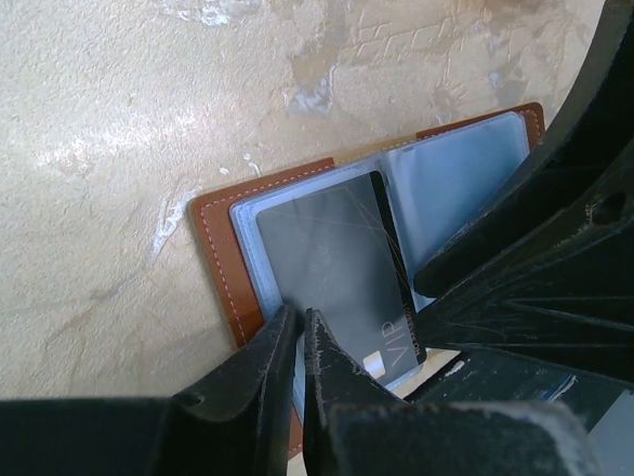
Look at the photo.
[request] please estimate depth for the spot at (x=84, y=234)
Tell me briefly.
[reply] The spot at (x=84, y=234) has a depth from the camera of 4.9 inches.
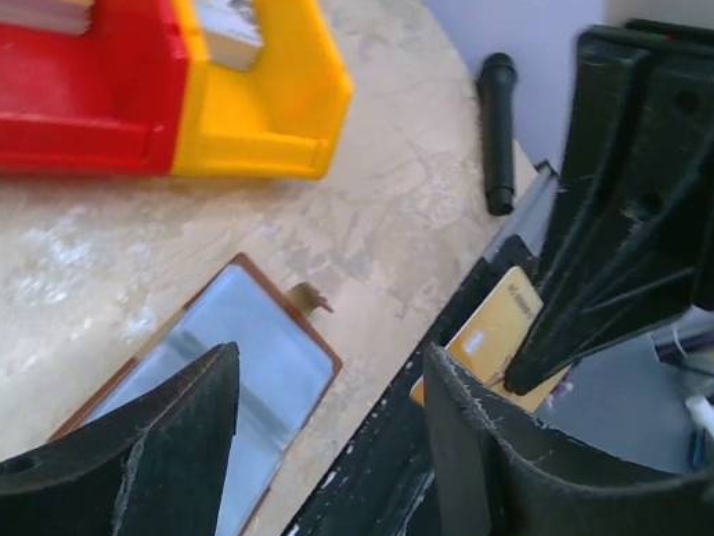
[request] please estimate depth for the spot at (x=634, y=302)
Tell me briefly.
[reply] The spot at (x=634, y=302) has a depth from the camera of 8.2 inches.
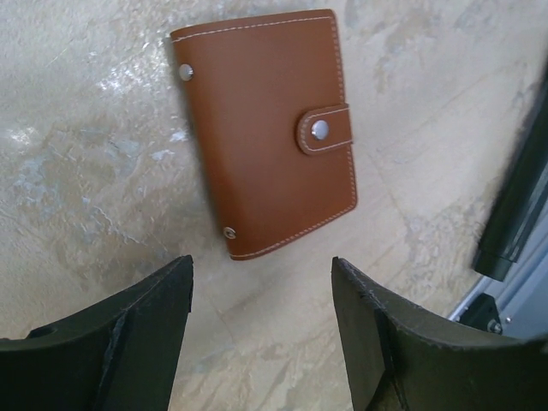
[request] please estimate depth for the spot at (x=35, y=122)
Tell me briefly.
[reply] The spot at (x=35, y=122) has a depth from the camera of 4.8 inches.
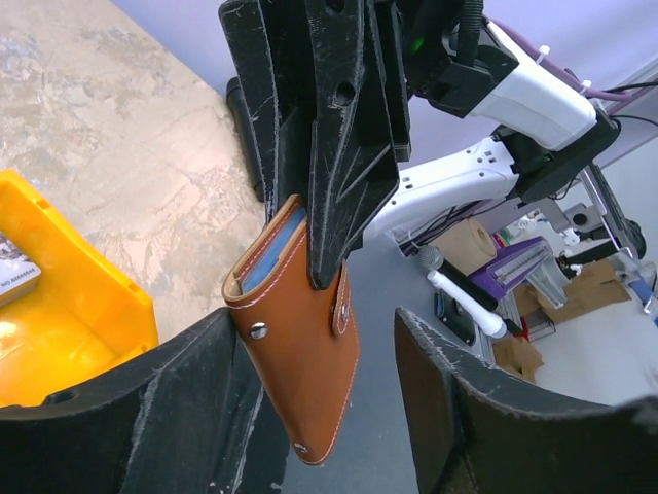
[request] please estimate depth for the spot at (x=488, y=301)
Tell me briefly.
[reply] The spot at (x=488, y=301) has a depth from the camera of 35.2 inches.
